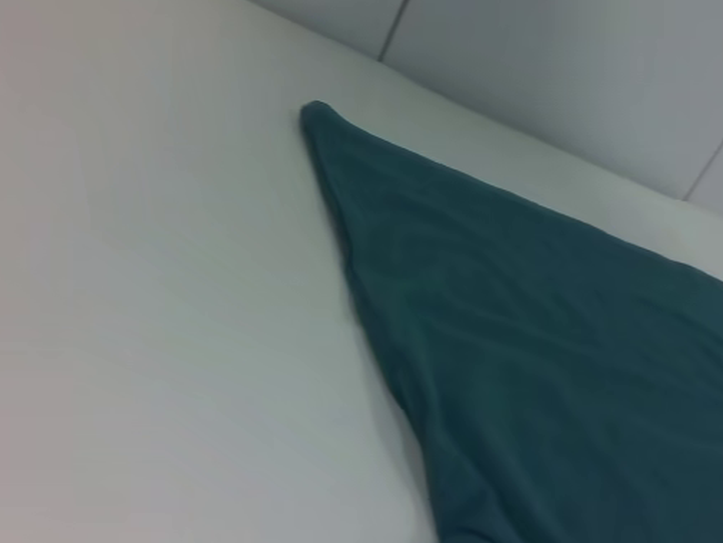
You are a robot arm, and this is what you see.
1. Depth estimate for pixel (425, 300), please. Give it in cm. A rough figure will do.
45
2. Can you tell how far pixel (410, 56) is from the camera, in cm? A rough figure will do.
94
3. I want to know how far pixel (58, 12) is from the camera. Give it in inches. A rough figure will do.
24
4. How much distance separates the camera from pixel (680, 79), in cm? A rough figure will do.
97
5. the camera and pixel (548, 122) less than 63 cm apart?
No.
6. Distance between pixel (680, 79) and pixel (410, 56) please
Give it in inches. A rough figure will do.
12
